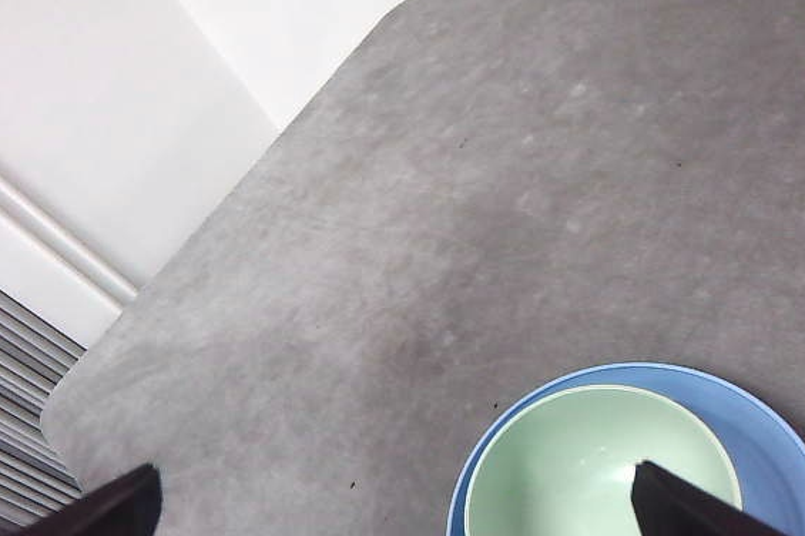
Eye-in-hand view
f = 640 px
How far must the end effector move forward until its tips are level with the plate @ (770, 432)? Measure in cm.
Looking down the gripper's axis, the fingertips are behind the plate @ (770, 432) by 19.0 centimetres.
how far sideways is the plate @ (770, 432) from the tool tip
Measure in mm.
To line the gripper up with the plate @ (770, 432), it needs to move 195 millimetres right.
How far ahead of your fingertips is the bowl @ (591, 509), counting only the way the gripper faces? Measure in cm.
The bowl @ (591, 509) lies ahead of the gripper tips, along the gripper axis, by 20.9 centimetres.
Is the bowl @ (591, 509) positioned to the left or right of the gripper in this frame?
From the hand's current position, the bowl @ (591, 509) is to the right.
